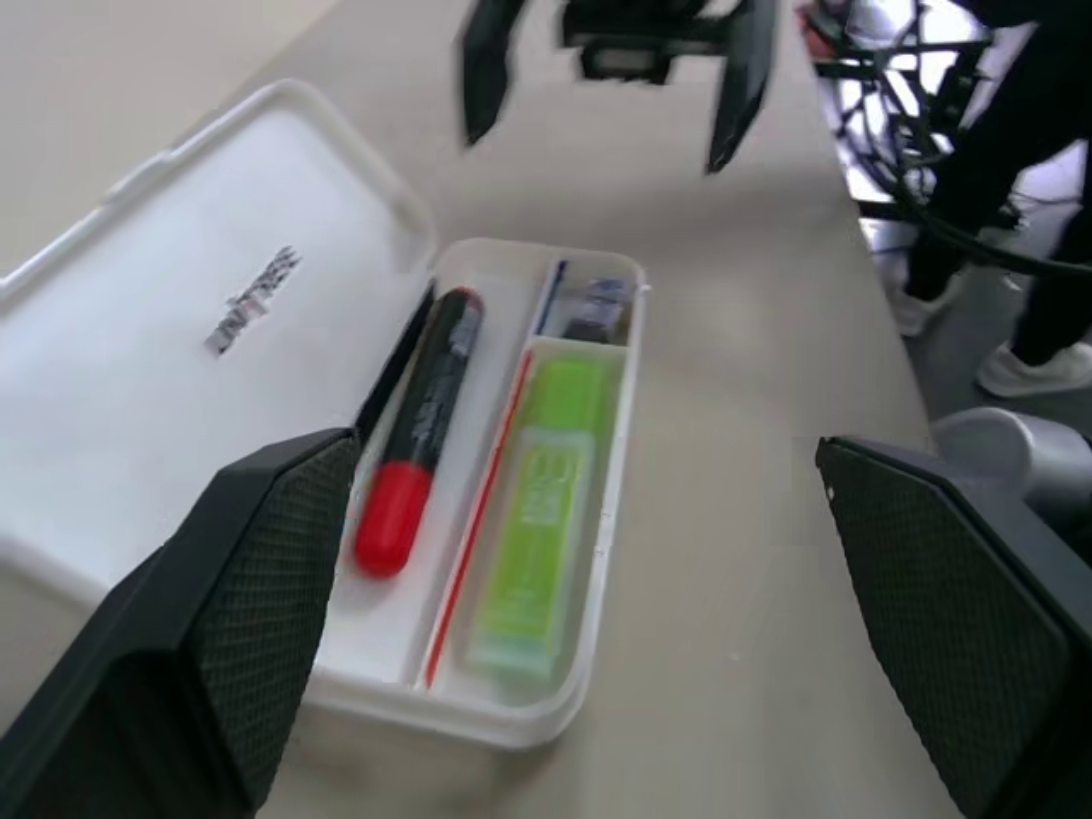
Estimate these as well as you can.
[request] How much is the distance from the red marker at pixel (x=396, y=502) to the green highlighter at pixel (x=517, y=632) in metres? Digits only.
[reply] 0.052
[request] Need depth of the red marker at pixel (x=396, y=502) from the camera. [metres] Digits only.
[reply] 0.195
[request] gripper aperture needed for the green highlighter at pixel (x=517, y=632) in metres? Digits only.
[reply] 0.024
[request] Would a ruler show the red marker at pixel (x=396, y=502) as wider than 0.03m?
[reply] No
